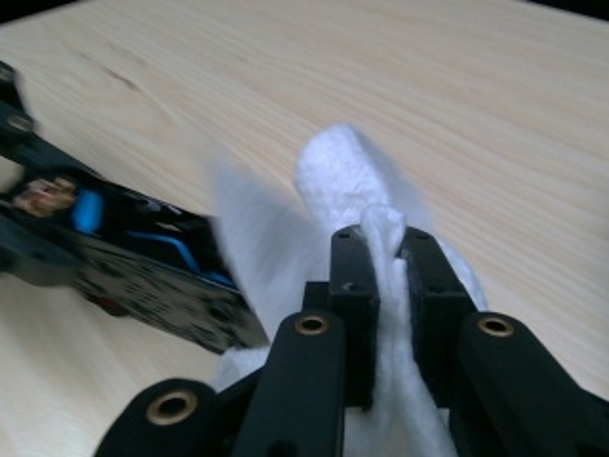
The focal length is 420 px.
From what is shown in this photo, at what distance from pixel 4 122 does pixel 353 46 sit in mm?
265

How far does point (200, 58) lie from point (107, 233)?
0.256m

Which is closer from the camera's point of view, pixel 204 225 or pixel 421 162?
pixel 204 225

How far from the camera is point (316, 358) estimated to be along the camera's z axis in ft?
0.198

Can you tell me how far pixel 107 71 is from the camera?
34.4 cm

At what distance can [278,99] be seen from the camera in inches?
11.66

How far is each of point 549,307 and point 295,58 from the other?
0.265 metres

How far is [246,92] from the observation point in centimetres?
30.6

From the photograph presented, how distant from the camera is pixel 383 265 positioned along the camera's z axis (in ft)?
0.308

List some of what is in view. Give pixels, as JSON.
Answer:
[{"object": "white wipe", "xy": [345, 172]}]

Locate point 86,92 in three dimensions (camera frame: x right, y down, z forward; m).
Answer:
(-0.162, -0.102, 0.322)

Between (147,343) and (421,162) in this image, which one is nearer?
(147,343)

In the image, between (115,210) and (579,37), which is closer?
(115,210)

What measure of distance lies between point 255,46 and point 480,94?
190mm

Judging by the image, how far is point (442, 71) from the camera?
0.308 m

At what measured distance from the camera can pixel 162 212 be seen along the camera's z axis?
13.5 cm

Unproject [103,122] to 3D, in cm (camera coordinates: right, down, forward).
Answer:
(-13.6, -7.2, 29.3)

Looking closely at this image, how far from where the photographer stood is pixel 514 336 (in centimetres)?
6.3
